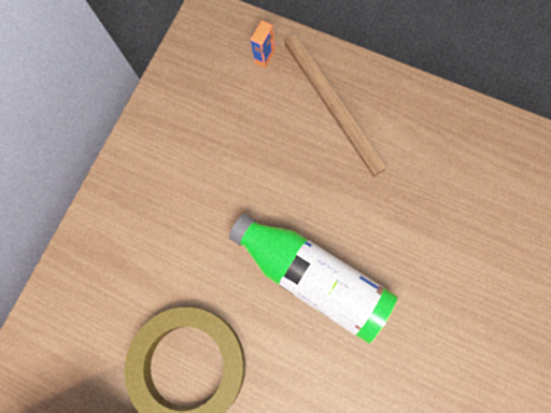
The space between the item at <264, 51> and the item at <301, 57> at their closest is 0.011 m.
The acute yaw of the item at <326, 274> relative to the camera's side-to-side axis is 33°.
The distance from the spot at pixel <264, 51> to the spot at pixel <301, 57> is 0.045 m.
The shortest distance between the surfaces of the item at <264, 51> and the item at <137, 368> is 0.270 m.
